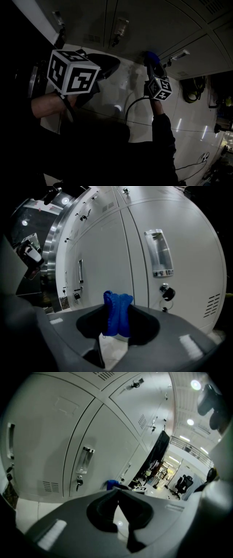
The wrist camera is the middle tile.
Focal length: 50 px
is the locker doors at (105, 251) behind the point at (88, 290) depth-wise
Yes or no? No
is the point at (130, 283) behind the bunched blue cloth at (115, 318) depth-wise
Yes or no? Yes
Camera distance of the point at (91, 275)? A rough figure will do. It's roughly 18 centimeters from the lens.
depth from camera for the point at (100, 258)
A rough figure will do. Its depth is about 16 centimeters.
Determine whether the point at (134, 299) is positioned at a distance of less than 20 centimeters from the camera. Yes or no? Yes
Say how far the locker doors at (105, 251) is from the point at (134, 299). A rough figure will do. About 15 centimeters.
